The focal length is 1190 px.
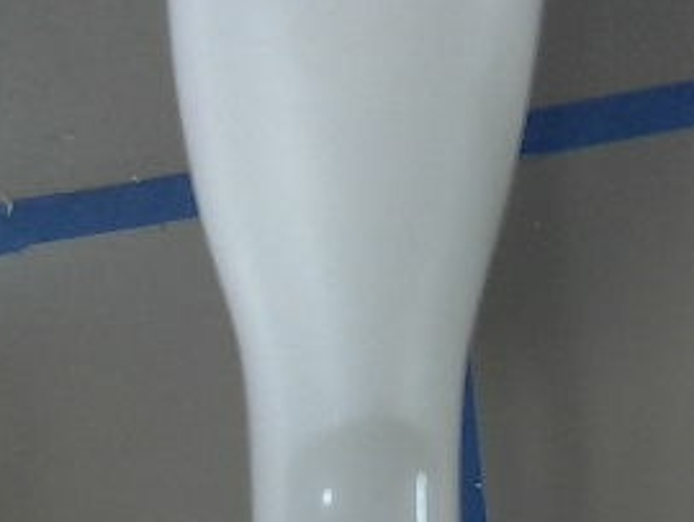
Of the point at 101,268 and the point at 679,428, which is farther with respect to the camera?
the point at 679,428

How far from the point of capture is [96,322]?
254 millimetres

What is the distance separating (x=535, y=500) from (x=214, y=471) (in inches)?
3.03

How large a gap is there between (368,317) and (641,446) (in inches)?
7.20

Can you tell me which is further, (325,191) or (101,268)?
(101,268)

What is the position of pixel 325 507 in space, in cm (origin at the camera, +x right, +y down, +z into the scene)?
(-0.2, 2.5, 11.8)

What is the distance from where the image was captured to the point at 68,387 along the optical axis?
10.17 inches

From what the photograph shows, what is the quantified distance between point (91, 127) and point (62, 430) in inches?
2.74

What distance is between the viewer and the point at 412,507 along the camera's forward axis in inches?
4.69

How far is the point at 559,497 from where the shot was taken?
28.4 centimetres

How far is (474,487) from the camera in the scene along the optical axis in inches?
10.97

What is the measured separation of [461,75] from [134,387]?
6.37 inches

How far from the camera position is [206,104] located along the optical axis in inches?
4.66

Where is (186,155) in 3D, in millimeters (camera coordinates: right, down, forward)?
(-33, -22, 245)

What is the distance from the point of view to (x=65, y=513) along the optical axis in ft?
0.882

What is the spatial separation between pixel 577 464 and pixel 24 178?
142mm

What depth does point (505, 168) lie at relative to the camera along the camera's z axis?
12.4cm

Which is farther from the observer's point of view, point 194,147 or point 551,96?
point 551,96

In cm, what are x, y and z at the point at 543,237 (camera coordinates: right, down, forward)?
(4.2, -0.5, 26.2)

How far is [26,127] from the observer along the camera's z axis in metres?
0.238

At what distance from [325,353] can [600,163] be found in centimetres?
15.5

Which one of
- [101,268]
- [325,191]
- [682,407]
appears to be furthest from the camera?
[682,407]

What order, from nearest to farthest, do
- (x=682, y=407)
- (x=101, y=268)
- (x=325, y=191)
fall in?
(x=325, y=191) → (x=101, y=268) → (x=682, y=407)
